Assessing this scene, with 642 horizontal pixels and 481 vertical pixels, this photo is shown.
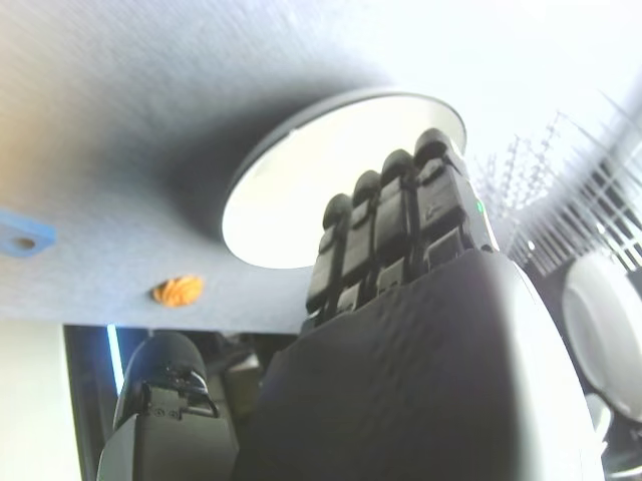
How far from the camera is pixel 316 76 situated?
0.177 metres

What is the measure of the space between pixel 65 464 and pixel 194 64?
0.526m

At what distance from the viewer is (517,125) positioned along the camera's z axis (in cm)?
31.9

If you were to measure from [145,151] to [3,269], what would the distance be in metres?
0.125

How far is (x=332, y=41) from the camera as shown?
164 mm

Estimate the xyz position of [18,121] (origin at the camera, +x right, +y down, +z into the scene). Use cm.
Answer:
(-13.3, -5.5, 13.1)

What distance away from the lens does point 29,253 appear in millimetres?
184

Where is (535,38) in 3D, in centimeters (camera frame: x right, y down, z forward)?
(13.3, -15.1, 22.6)

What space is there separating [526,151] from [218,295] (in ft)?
1.260

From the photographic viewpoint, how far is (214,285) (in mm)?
340

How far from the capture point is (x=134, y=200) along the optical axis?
19.7cm

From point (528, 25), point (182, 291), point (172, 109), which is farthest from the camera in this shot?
point (182, 291)

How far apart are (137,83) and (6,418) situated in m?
0.506

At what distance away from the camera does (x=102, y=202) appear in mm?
187

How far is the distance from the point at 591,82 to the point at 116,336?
0.729 metres

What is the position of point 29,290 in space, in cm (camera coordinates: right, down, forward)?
(-21.7, 2.4, 22.3)

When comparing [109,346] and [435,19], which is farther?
[109,346]

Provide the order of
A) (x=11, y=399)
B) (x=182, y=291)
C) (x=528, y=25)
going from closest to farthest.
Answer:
(x=528, y=25), (x=182, y=291), (x=11, y=399)

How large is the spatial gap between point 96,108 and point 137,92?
0.019 meters

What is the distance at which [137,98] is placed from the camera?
0.479 ft

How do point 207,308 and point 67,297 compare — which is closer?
point 67,297

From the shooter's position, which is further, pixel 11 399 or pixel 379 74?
pixel 11 399

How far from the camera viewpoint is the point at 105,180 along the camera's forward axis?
0.176 m
